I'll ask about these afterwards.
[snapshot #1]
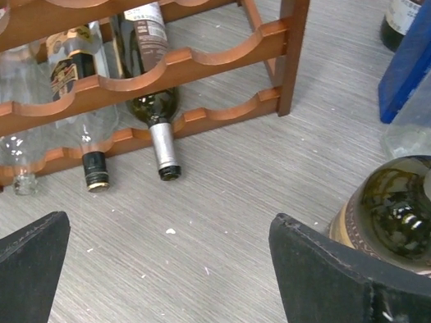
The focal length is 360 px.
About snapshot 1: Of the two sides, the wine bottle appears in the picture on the right.
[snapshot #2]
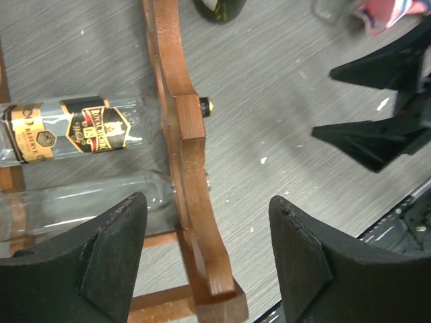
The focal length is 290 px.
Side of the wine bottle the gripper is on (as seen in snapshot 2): right
